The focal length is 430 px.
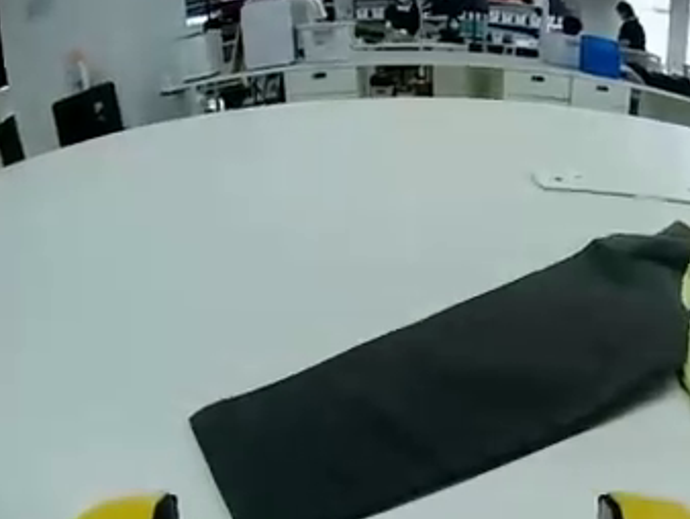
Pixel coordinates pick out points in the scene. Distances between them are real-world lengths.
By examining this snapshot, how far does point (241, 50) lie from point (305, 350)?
7.971 ft

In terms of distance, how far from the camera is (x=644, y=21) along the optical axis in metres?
4.365

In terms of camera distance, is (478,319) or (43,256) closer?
(478,319)

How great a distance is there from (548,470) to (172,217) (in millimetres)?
467

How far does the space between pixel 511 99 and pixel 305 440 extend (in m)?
2.364

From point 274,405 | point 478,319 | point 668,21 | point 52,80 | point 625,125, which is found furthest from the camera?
point 668,21

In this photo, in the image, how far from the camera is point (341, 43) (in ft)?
7.044

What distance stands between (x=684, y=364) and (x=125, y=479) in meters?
0.343

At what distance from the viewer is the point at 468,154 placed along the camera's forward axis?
57.4 cm

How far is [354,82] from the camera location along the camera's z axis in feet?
7.328

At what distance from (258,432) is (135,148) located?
33.50 inches

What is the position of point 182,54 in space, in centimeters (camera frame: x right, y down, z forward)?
(-96.8, -123.9, 223.3)

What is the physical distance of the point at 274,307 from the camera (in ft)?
1.037

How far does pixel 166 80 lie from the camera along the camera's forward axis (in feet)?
8.063

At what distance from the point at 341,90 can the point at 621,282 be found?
219.8 cm

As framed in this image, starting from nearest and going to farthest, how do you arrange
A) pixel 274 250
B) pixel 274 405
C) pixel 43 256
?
pixel 274 405, pixel 274 250, pixel 43 256

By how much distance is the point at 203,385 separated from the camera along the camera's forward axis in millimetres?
254

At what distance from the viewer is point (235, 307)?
1.057ft

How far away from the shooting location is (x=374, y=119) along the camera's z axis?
0.787m

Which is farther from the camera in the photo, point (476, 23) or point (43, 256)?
point (476, 23)

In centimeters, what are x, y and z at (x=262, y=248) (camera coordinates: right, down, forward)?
(-7.7, -1.1, 39.7)

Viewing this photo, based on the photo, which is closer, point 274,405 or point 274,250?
point 274,405

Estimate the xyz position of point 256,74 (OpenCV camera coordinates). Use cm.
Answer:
(-50.8, -104.9, 224.6)
